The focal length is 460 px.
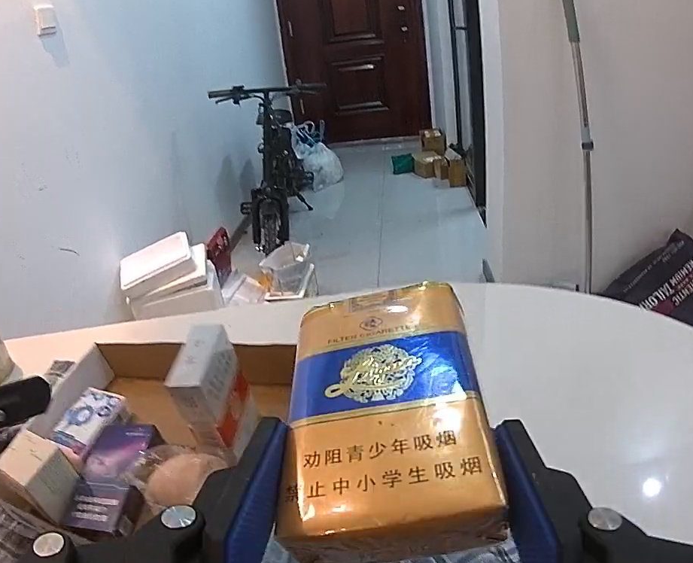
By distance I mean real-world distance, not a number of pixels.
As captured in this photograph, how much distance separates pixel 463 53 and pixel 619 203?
1.482m

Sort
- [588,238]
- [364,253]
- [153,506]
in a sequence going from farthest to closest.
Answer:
[364,253] > [588,238] > [153,506]

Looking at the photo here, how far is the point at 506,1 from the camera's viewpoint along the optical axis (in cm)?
109.4

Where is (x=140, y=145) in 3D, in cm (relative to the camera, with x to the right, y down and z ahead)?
(-78.8, -52.0, 158.6)

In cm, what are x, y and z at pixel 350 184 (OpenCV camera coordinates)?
(2.1, -66.9, 316.0)

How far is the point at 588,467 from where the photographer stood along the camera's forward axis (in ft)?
0.852

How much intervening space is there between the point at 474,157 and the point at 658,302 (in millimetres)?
1419

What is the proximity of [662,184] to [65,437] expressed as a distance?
5.509ft

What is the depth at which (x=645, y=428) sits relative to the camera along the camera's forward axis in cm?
27.4

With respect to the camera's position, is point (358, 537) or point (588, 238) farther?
point (588, 238)

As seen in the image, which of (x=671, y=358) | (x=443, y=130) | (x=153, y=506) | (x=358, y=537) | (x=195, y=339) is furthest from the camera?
(x=443, y=130)

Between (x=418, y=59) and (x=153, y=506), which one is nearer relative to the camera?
(x=153, y=506)

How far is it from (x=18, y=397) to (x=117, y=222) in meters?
1.428

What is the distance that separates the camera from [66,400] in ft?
1.135

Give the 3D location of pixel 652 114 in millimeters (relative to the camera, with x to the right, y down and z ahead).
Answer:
(960, -557, 1173)

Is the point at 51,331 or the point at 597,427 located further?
the point at 51,331

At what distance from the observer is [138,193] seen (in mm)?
1580

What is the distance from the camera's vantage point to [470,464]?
9.0 centimetres

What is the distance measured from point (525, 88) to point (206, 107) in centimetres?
161.2

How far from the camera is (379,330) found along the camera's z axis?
13.6 cm

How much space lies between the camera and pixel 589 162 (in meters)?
1.227

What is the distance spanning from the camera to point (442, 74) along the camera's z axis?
314.4 centimetres

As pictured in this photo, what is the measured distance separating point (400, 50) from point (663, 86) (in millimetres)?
2874
